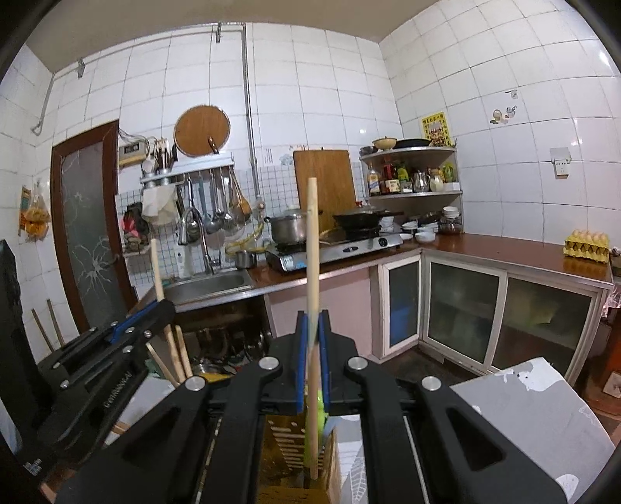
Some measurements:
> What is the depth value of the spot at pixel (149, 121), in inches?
43.6 in
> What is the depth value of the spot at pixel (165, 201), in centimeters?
112.0 cm
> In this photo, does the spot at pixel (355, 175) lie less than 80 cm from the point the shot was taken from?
No
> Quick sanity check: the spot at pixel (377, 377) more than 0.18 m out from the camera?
No
